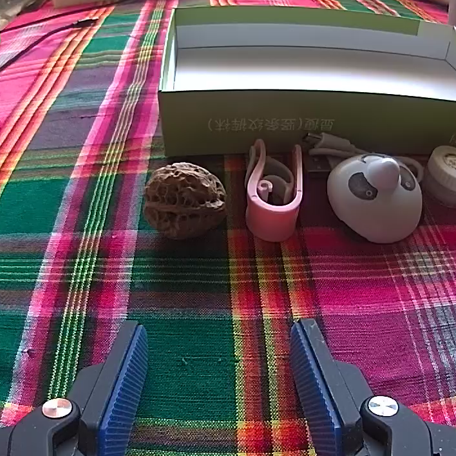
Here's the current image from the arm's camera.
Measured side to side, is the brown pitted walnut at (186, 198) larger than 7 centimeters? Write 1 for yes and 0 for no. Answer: 0
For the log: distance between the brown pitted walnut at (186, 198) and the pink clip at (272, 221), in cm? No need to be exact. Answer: 3 centimeters
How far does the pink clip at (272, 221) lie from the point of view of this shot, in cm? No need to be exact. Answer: 15 centimeters
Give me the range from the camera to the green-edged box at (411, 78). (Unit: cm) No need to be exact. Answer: 26 centimeters
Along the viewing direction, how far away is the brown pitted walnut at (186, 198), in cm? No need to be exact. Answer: 14 centimeters
